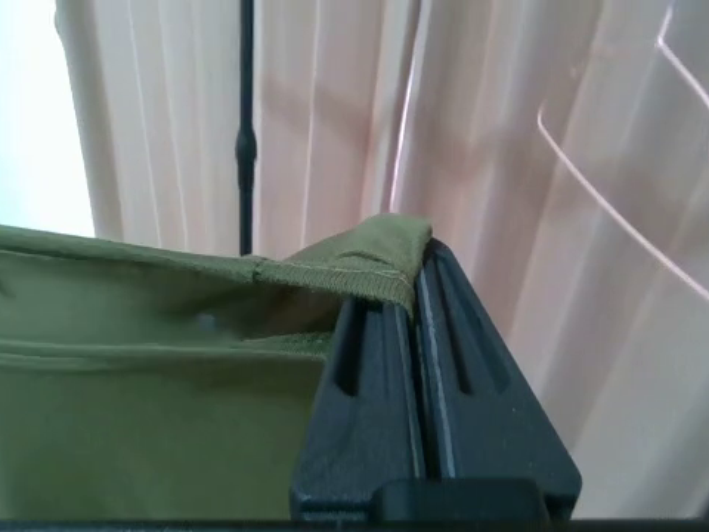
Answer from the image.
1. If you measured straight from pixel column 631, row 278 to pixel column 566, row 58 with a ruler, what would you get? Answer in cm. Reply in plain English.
The actual distance between pixel column 631, row 278 and pixel column 566, row 58 is close to 33.7 cm.
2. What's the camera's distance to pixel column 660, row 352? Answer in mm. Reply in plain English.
The range from the camera to pixel column 660, row 352 is 743 mm.
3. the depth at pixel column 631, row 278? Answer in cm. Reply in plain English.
From the viewpoint of this photo, pixel column 631, row 278 is 72.3 cm away.
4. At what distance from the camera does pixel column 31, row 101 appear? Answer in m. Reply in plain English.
From the viewpoint of this photo, pixel column 31, row 101 is 1.444 m away.
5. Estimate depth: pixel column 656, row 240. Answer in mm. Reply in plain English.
Pixel column 656, row 240 sits 684 mm from the camera.
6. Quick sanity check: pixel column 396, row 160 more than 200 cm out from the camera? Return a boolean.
false
